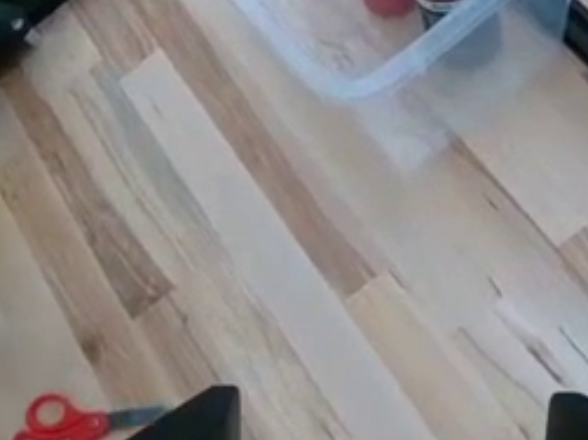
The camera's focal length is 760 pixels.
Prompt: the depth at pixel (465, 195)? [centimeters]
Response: 51 centimeters

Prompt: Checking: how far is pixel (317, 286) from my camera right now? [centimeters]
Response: 52 centimeters

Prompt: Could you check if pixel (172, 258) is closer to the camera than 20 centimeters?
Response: nope

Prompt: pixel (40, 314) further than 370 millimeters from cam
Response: yep

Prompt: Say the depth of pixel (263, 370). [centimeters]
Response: 51 centimeters

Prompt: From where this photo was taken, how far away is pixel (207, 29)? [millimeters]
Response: 627 millimeters

